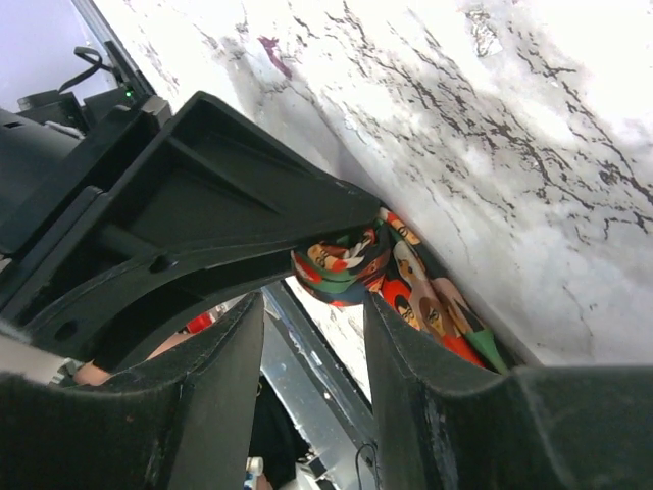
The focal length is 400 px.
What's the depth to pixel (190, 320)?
About 7.0 in.
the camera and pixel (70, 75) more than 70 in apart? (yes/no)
No.
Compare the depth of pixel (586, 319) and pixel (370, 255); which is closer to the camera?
Pixel (586, 319).
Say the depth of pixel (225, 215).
About 5.7 in.
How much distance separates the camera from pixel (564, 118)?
About 3.4 in.
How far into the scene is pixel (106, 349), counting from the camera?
About 6.4 in.
